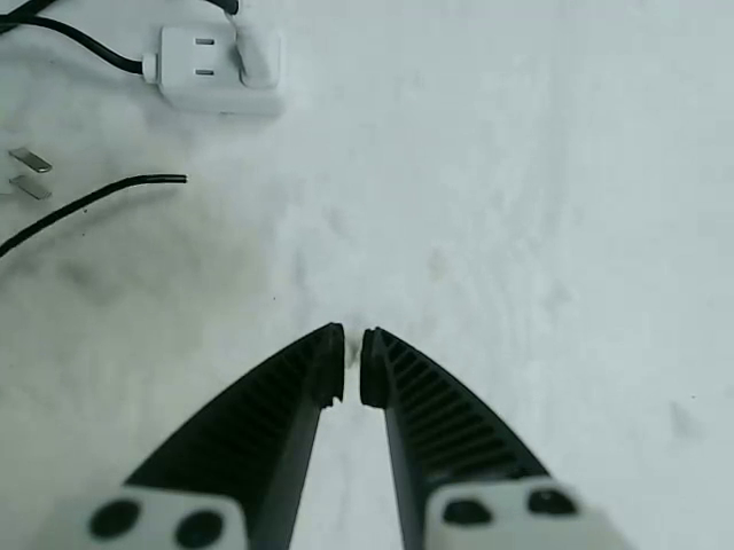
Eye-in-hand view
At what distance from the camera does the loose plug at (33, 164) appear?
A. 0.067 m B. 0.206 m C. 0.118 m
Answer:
B.
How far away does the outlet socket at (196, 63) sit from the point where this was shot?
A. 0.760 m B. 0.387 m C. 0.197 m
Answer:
C.
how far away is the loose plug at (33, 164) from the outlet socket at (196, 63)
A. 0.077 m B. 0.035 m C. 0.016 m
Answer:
A.
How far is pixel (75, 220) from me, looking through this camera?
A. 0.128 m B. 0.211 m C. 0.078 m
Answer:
B.
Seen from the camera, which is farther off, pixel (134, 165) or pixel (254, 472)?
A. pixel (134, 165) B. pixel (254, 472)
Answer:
A.
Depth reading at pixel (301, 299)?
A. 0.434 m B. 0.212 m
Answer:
B.
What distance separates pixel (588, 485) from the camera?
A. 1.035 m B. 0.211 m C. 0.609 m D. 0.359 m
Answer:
B.
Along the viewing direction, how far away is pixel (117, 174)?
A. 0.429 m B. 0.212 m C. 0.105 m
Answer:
B.
